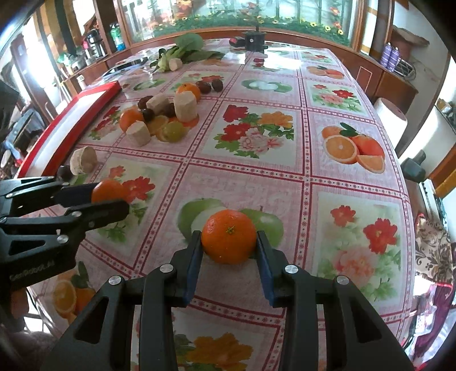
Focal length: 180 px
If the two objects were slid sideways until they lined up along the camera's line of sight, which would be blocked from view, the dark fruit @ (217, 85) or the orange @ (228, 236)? The dark fruit
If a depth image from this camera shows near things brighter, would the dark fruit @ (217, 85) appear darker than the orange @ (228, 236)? Yes
